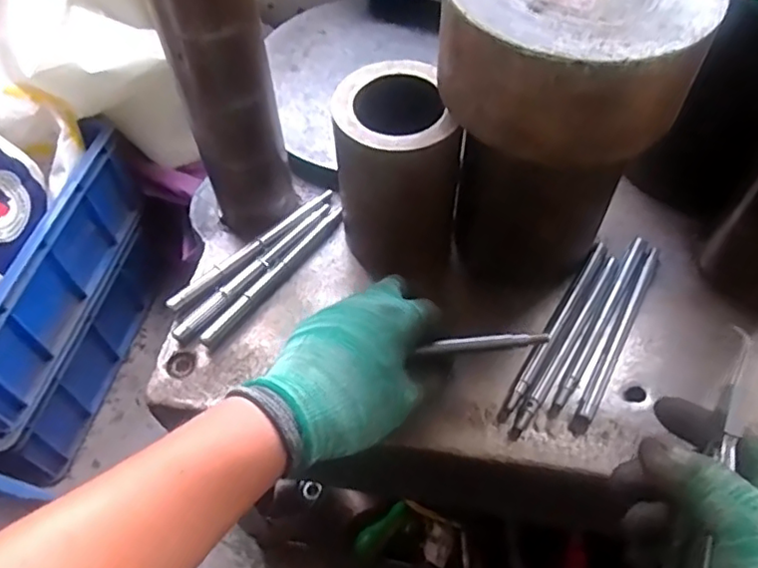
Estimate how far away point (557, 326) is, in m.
0.444
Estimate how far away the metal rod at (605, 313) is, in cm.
45.4
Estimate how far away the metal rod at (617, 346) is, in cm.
44.8
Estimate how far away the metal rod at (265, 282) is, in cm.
48.8
